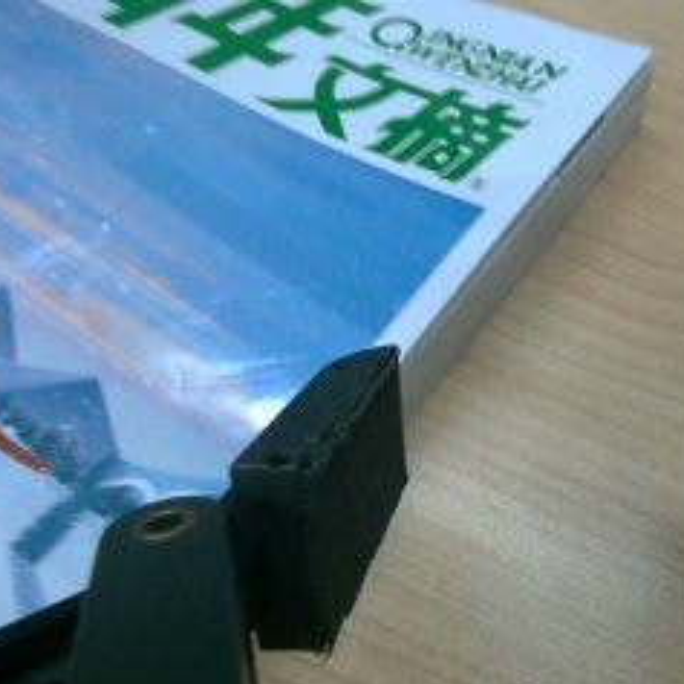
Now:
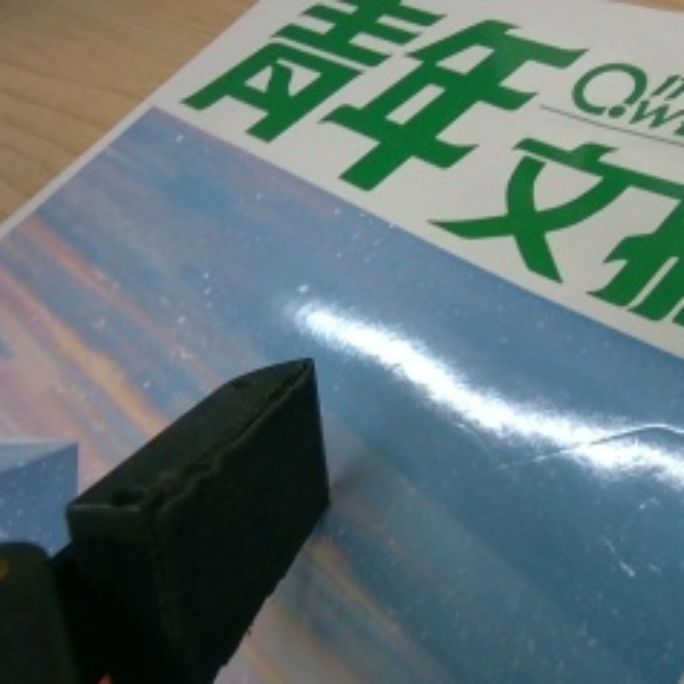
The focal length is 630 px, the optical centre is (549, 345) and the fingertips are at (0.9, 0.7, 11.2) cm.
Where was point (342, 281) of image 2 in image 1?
[182, 128]
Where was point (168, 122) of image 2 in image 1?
[25, 1]
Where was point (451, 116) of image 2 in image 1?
[278, 33]
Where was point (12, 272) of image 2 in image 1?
out of view
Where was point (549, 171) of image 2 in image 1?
[346, 77]
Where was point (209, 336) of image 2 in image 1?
[65, 152]
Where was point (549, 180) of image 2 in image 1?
[346, 82]
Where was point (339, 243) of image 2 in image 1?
[181, 104]
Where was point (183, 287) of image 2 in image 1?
[39, 117]
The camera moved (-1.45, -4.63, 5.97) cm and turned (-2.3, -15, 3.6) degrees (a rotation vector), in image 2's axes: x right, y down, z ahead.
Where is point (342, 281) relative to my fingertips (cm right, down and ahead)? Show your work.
Same point in image 1: (182, 128)
Lens distortion: small
Corrected for the turn = (182, 128) rotated by (2.3, 15, -3.6) degrees = (362, 141)
Disparity in y = 141 - 281 = -140 px
Pixels from centre = 141 - 345 = -204 px
Depth = (focal length * move down - pixels from centre * move ahead) / disparity = (630 * (-4.63) - (-204) * 5.97) / (-140) = (-2916.9 - (-1217.88)) / (-140) = -1699.02 / (-140) = 12.1 cm
Right of the camera = (x - centre x) * depth / focal length = (342 - 549) * 12.1 / 630 = -4.0 cm
Down from the camera = (y - centre y) * depth / focal length = (281 - 345) * 12.1 / 630 = -1.2 cm
From the fingertips = (right, down, depth) - fingertips = (-4.0, -1.2, 12.1) - (0.9, 0.7, 11.2) = (-4.9, -1.9, 0.9) cm
Between the fingers? maybe
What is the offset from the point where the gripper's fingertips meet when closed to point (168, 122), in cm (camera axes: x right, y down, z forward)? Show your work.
Same point in image 1: (25, 1)
Lens distortion: small
Corrected for the turn = (25, 1) rotated by (2.3, 15, -3.6) degrees = (234, 50)
Disparity in y = 50 - 122 = -72 px
Pixels from centre = 50 - 345 = -295 px
Depth = (focal length * move down - pixels from centre * move ahead) / disparity = (630 * (-4.63) - (-295) * 5.97) / (-72) = (-2916.9 - (-1761.15)) / (-72) = -1155.75 / (-72) = 16.1 cm
Right of the camera ~ -9.9 cm
Down from the camera ~ -5.8 cm
From the fingertips = (right, down, depth) - fingertips = (-9.9, -5.8, 16.1) - (0.9, 0.7, 11.2) = (-10.8, -6.5, 4.9) cm
Between the fingers? no
